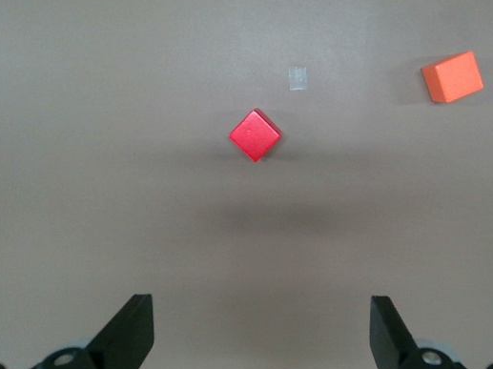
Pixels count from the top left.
Prompt: If the image were flipped vertically, which would be further left, the orange cube at pixel (451, 78) or the red block at pixel (256, 133)?
Response: the red block

Prompt: To increase the gap between the red block at pixel (256, 133) and the orange cube at pixel (451, 78) by moving only the red block at pixel (256, 133), do I sweep it right or left in the image?
Response: left

